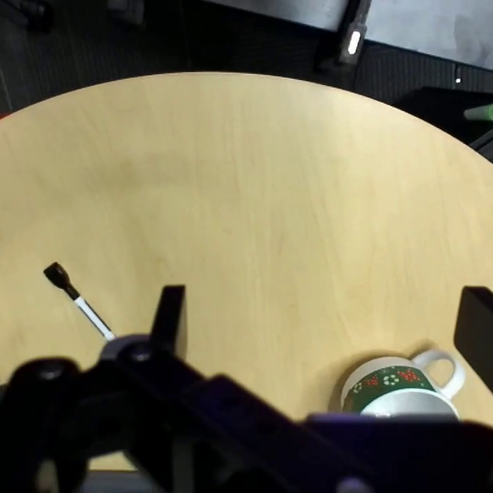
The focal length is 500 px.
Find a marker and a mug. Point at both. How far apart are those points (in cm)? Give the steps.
Marker: pixel (55, 274), depth ≈ 56.8 cm
Mug: pixel (390, 389), depth ≈ 53.8 cm
Difference in the image plane ≈ 38.8 cm
Depth difference = 56.8 − 53.8 = 3.0 cm
Straight-line distance = √(difference in the image plane² + depth difference²) = √(38.8² + 3.0²) = 38.9 cm
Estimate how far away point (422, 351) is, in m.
0.618
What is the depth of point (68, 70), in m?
1.226
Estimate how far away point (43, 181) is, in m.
0.532
